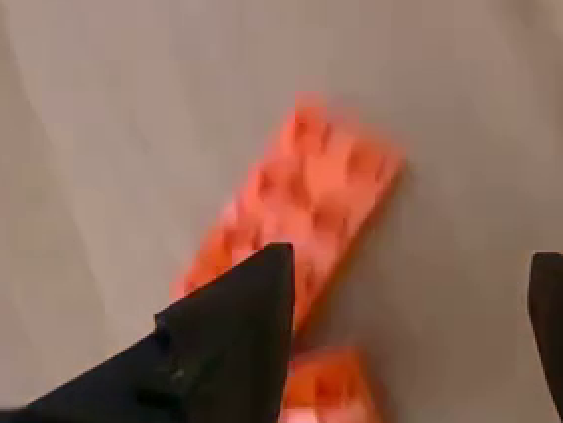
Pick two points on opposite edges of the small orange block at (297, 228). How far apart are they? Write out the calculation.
Real size ≈ 3.1 cm
Edges: (240, 192), (342, 258)
Apparent size = √((342 - 240)² + (258 - 192)²) = 121 px
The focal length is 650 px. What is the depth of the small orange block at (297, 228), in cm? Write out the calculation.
Depth = focal length · real size / apparent size = 650 · 3.1 / 121 = 16.7 cm
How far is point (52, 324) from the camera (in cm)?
18.5
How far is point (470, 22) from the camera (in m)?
0.190
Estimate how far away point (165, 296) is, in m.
0.184
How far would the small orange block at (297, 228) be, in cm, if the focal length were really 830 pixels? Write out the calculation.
Depth = focal length · real size / apparent size = 830 · 3.1 / 121 = 21.3 cm
